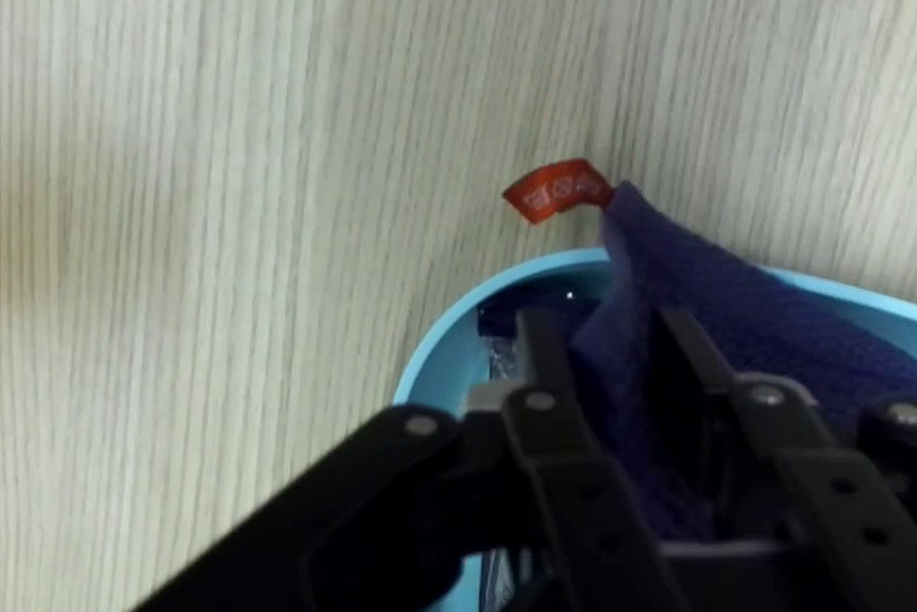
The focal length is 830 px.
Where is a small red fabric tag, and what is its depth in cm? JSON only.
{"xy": [561, 188], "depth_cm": 24.3}
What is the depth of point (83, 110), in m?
0.267
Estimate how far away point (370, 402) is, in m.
0.265
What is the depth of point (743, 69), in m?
0.230
